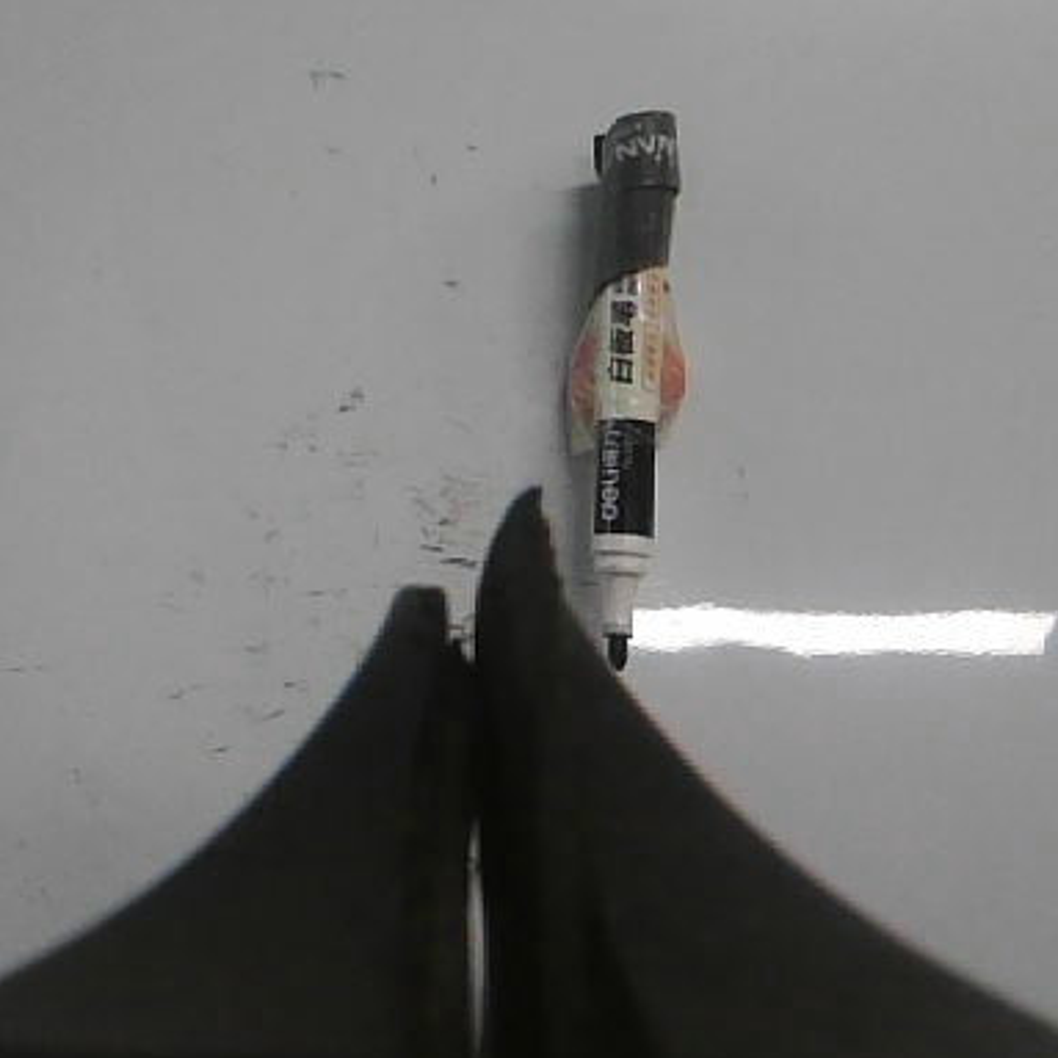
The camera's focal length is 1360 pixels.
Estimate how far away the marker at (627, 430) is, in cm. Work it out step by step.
Real size ≈ 13.1 cm
Edges: (627, 117), (627, 647)
Size in the image = 647 − 117 = 530 px
Depth = focal length × real size / size in the image = 1360 × 13.1 / 530 = 33.6 cm
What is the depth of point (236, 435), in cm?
34.8
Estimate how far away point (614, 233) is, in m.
0.335
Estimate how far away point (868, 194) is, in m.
0.362
